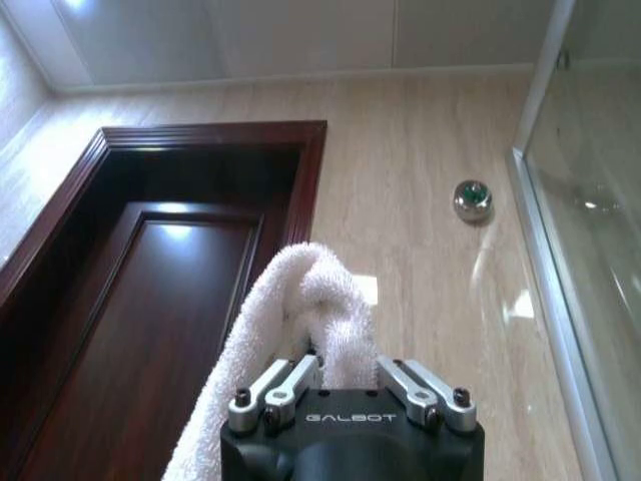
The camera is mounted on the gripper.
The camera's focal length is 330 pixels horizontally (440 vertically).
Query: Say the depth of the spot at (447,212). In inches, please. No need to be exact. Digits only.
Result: 32
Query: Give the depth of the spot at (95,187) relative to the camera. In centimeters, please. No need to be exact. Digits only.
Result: 104
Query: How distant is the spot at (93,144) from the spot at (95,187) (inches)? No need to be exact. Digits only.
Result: 6
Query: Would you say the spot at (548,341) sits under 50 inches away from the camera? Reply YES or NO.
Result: YES
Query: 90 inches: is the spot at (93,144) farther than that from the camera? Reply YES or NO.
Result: NO
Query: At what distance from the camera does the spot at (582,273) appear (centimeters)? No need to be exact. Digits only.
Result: 62
